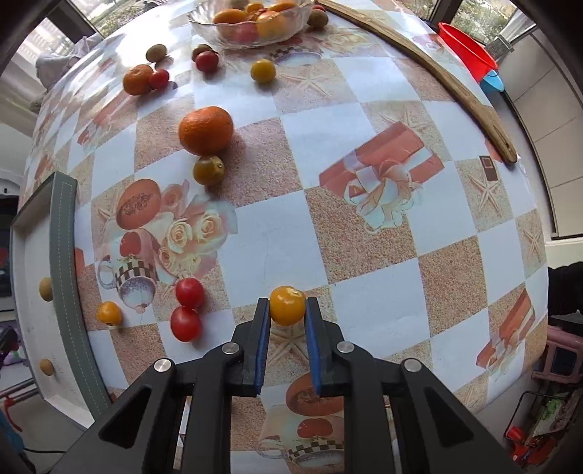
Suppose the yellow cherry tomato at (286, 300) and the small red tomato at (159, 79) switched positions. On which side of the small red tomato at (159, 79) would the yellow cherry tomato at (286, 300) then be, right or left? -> left
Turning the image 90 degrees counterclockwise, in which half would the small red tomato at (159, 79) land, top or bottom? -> bottom
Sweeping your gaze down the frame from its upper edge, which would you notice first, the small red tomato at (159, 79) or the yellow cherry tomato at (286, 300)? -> the small red tomato
